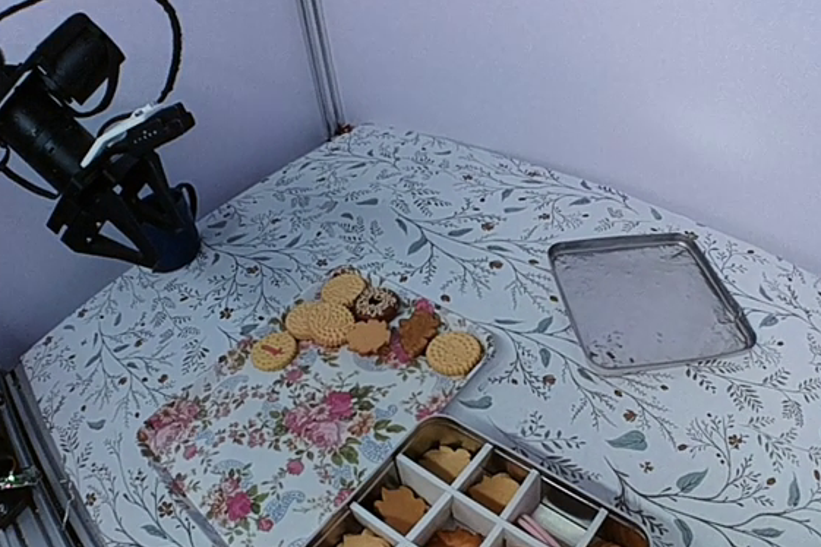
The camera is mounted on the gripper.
**Question:** Check whether the width of the round golden cookie at (330, 319) is under 8.7 cm.
A: Yes
B: No
**Answer:** A: Yes

**Question:** The round golden cookie at (330, 319) is how far from the floral tray at (265, 451)?
A: 14.2 cm
B: 7.6 cm
C: 26.8 cm
D: 50.3 cm
**Answer:** A: 14.2 cm

**Question:** Estimate the camera's range to the round golden cookie at (330, 319).
A: 47.4 cm
B: 74.5 cm
**Answer:** A: 47.4 cm

